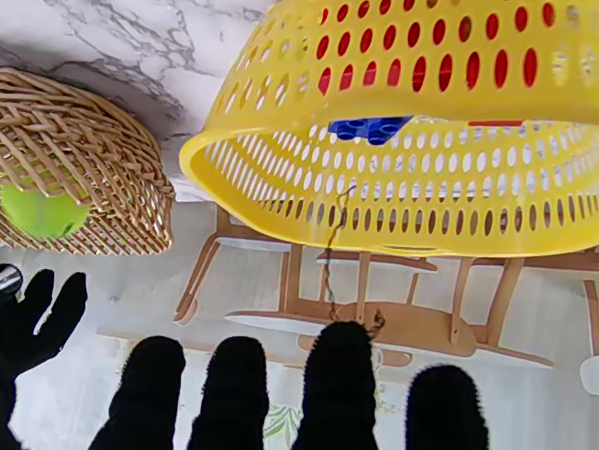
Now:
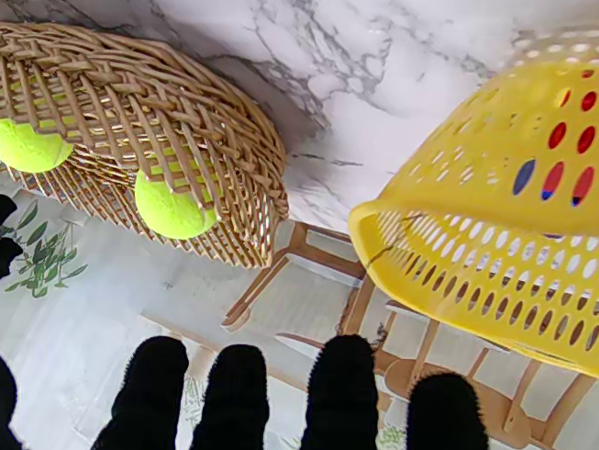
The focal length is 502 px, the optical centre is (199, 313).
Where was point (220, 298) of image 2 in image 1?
[166, 297]
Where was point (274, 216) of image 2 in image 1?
[160, 197]
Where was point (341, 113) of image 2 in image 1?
[180, 87]
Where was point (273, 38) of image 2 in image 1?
[92, 36]
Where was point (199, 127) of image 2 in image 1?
[56, 132]
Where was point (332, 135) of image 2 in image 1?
[184, 110]
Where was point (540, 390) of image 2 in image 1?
[474, 298]
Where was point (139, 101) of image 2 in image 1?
out of view
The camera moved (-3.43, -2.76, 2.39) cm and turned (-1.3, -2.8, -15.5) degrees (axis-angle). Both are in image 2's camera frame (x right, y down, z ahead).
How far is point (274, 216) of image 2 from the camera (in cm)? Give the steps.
In image 1: (160, 197)
Lens distortion: small
Corrected for the turn = (160, 197) rotated by (1.3, 2.8, 15.5) degrees = (218, 182)
Disparity in x = 218 - 274 = -56 px
Pixels from centre = 218 - 199 = 19 px
Depth = (focal length · move right - pixels from centre · move ahead) / disparity = (502 · (-3.43) - 19 · 2.39) / (-56) = (-1721.86 - 45.41) / (-56) = -1767.27 / (-56) = 31.6 cm
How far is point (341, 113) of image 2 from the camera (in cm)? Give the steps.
In image 1: (180, 87)
Lens distortion: small
Corrected for the turn = (180, 87) rotated by (1.3, 2.8, 15.5) degrees = (268, 79)
Disparity in x = 268 - 341 = -73 px
Pixels from centre = 268 - 199 = 69 px
Depth = (focal length · move right - pixels from centre · move ahead) / disparity = (502 · (-3.43) - 69 · 2.39) / (-73) = (-1721.86 - 164.91) / (-73) = -1886.77 / (-73) = 25.8 cm
